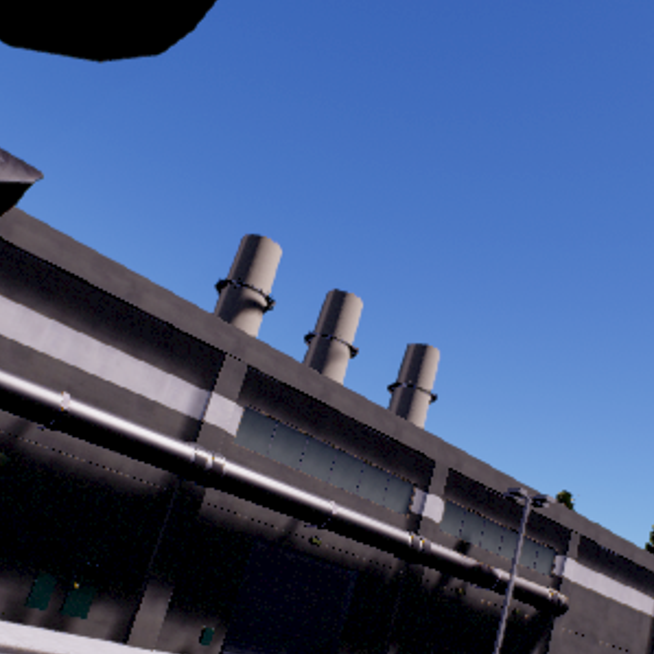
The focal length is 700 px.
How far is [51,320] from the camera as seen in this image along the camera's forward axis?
21.3 metres

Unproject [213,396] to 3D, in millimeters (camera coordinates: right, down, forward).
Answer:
(-3803, 2540, 23784)

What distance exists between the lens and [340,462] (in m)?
27.1

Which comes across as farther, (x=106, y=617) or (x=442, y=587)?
(x=442, y=587)

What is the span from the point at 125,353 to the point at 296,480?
7723 mm

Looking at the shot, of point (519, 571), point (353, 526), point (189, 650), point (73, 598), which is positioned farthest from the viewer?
point (519, 571)

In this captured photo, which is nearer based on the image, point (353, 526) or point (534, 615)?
point (353, 526)

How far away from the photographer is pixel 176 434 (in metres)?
23.0

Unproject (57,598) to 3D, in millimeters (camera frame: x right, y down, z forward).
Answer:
(-7862, 8043, 19941)

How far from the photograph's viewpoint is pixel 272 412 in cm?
2539

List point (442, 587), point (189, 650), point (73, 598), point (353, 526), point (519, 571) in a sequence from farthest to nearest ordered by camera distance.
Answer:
point (519, 571) → point (442, 587) → point (353, 526) → point (189, 650) → point (73, 598)

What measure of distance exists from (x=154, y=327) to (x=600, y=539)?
27.4 meters

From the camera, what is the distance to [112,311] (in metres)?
22.4

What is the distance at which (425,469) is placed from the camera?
1169 inches

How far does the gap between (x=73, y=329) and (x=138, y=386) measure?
2.58m

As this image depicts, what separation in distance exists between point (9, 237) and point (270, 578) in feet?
45.8

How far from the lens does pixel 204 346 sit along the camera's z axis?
951 inches

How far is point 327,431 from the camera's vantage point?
26.8 metres

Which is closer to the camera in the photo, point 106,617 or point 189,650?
point 106,617

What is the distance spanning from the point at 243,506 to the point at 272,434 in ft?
9.36

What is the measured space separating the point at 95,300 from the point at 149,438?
461cm

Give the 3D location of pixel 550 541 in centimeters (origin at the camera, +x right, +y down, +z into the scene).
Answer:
(1158, 1123, 3443)

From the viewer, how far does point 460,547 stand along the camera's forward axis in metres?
30.4
